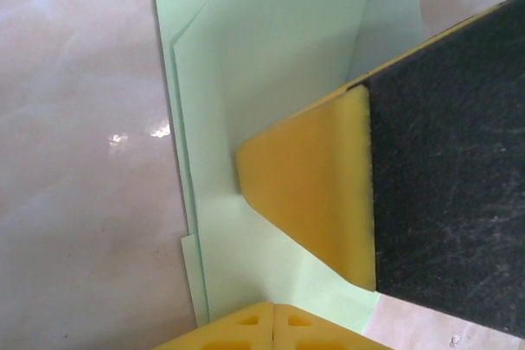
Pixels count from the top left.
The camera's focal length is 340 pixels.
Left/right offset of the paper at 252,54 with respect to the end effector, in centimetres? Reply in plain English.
Maybe 0.6cm left.
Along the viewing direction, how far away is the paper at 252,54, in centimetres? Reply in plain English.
I'd say 8.4cm.
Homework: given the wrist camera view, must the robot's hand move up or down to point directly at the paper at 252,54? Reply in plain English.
Shift up.
